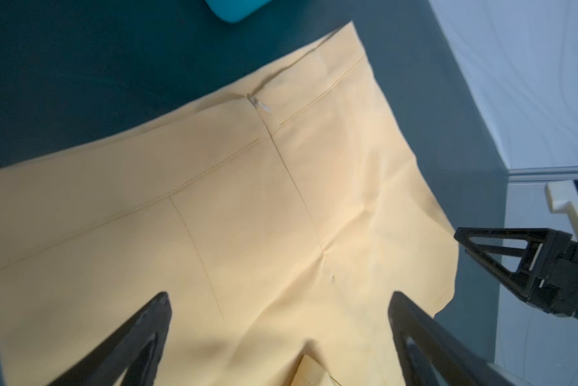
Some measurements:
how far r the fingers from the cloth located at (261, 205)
Roughly 9.4 cm

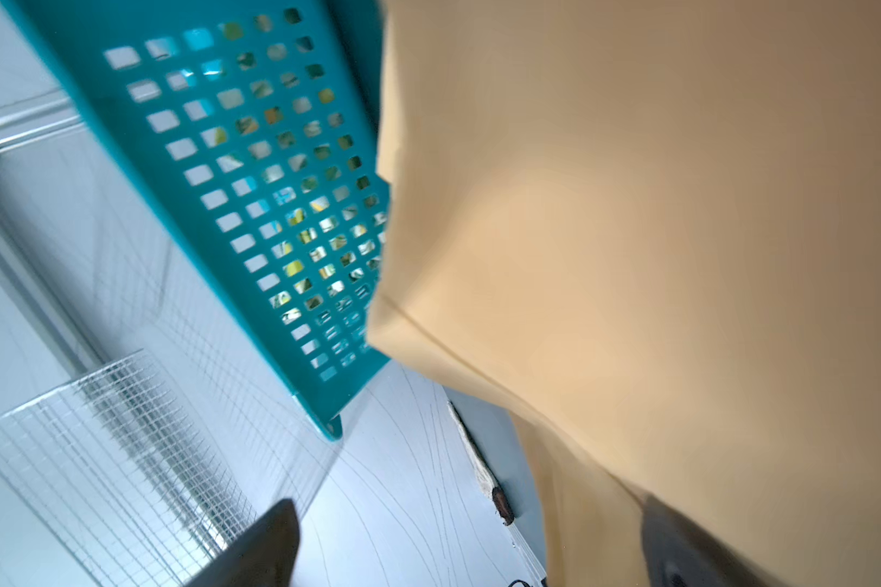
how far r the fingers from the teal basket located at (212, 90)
Roughly 18.9 cm

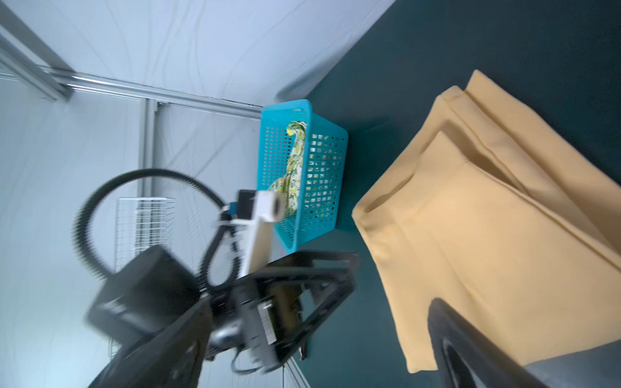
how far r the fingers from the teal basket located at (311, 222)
Roughly 31.7 cm

